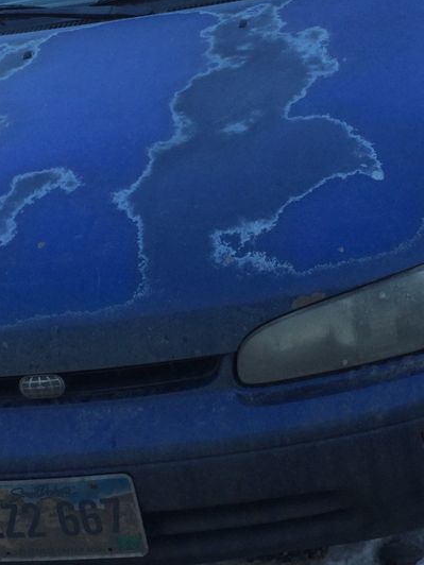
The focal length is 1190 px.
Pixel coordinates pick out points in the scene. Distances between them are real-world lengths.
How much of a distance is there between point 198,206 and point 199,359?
0.32 metres

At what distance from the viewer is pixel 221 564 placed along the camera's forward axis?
8.66ft

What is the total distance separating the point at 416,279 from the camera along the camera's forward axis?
2.09m

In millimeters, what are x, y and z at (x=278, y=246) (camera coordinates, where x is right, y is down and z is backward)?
(121, -65, -2149)

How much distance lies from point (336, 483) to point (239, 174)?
2.08ft

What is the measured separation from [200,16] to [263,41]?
0.26 meters

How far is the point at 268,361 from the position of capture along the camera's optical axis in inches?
82.5

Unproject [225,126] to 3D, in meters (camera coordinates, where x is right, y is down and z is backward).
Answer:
(0.03, -0.33, -2.50)

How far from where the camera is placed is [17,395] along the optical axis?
86.1 inches

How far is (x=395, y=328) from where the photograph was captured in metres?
2.10

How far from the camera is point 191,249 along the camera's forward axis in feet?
7.16

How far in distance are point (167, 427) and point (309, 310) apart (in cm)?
32

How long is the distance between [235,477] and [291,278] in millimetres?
359

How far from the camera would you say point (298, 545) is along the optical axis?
7.23 feet

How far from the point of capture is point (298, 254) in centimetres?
213

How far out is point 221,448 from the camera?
2.06 metres

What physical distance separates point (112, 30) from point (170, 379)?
1.22 m

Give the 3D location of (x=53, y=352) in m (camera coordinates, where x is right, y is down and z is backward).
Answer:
(-0.28, 0.12, -2.12)
